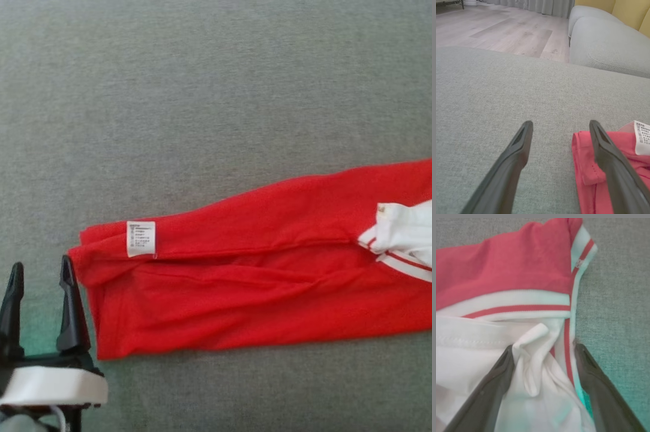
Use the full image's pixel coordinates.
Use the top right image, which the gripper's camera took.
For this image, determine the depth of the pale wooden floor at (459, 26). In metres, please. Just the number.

1.73

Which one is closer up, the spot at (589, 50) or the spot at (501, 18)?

spot at (589, 50)

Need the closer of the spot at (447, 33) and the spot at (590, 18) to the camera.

spot at (590, 18)

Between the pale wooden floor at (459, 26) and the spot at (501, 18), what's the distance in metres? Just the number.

0.79

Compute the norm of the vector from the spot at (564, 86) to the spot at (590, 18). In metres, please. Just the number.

1.25

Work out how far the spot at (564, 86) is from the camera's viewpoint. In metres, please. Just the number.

0.26

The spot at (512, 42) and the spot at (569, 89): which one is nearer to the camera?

spot at (569, 89)

